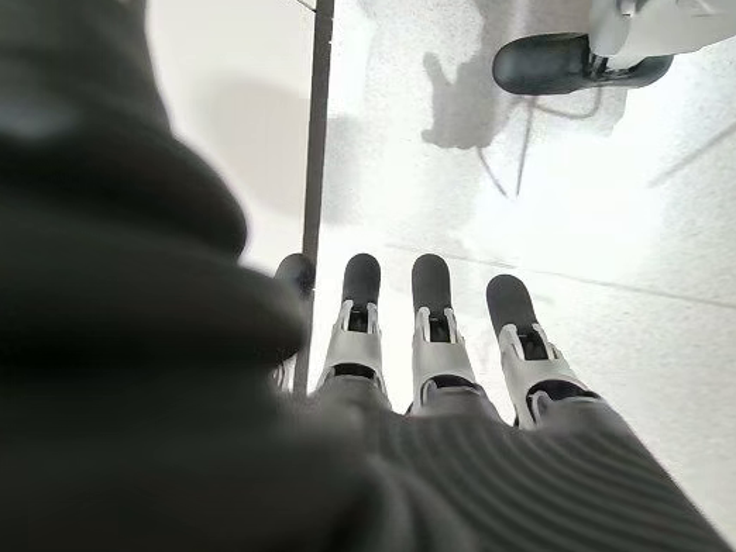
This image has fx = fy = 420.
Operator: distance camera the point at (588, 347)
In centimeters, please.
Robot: 58.2
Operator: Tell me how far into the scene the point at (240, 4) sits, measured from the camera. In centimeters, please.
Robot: 37.6
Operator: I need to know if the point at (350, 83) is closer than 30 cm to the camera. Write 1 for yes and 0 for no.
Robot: 0
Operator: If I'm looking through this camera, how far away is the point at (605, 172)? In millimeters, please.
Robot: 528
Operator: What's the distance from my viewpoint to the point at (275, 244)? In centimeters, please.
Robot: 51.3
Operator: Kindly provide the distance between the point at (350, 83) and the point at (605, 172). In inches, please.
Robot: 14.2
